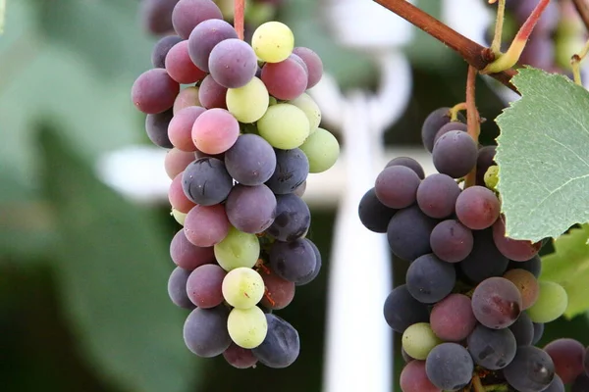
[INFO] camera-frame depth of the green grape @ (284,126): 15 inches
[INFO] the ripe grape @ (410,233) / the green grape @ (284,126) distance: 3 inches
